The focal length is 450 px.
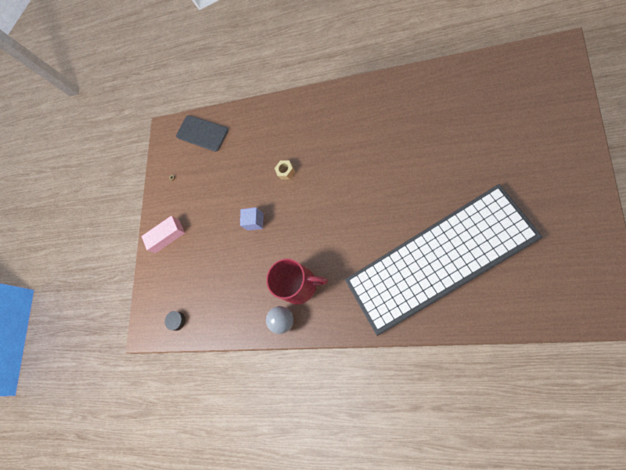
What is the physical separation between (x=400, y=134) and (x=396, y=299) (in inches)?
14.40

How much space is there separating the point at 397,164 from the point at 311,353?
3.669 feet

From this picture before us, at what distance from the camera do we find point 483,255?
2.792 feet

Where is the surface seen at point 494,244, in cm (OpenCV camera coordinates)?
(34.0, 1.8, 85.0)

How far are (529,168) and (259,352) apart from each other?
55.00 inches

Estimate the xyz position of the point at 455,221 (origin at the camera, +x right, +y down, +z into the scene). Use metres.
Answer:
(0.279, -0.027, 0.885)

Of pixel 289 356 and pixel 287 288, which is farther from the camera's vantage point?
pixel 289 356

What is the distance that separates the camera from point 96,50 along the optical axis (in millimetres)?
2848

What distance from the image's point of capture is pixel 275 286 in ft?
3.099

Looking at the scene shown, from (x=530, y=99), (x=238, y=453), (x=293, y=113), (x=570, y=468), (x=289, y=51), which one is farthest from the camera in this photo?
(x=289, y=51)

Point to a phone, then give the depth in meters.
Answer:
(202, 133), 1.163 meters

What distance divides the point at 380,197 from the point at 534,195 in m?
0.298

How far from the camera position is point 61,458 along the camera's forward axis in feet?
6.919

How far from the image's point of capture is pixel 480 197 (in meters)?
0.885

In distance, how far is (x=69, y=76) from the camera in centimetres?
286.3

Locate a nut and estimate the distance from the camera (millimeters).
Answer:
(283, 165), 1055 millimeters

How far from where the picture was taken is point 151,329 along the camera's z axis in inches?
41.62

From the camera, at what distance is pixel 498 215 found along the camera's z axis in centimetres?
86.3

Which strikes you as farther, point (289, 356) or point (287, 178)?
point (289, 356)
